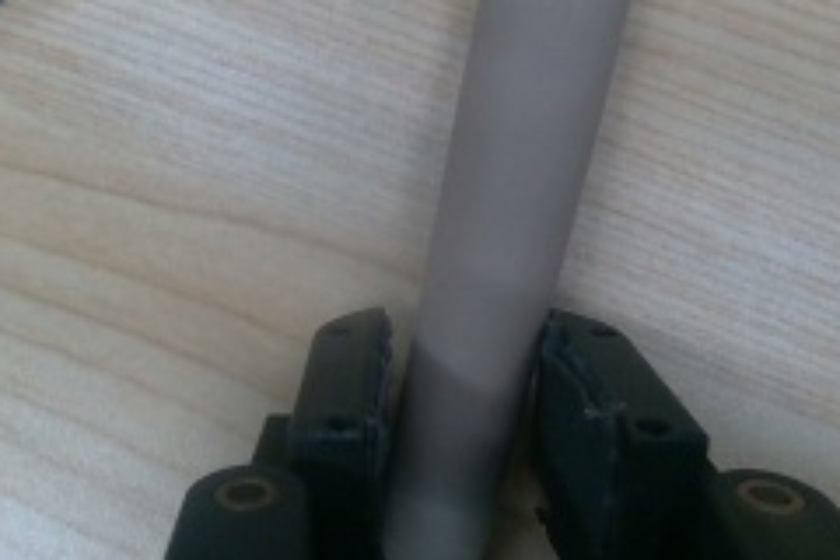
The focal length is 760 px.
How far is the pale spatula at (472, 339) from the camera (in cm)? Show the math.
True size: about 1.3 cm
Edges: (416, 328), (529, 352)
Size in the image = sqrt((529 - 416)^2 + (352 - 328)^2) = 116 px
Distance = focal length * true size / size in the image = 760 * 1.3 / 116 = 8.5 cm
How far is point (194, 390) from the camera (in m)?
0.114
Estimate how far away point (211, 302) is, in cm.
11.6
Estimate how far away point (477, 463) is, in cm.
8.8
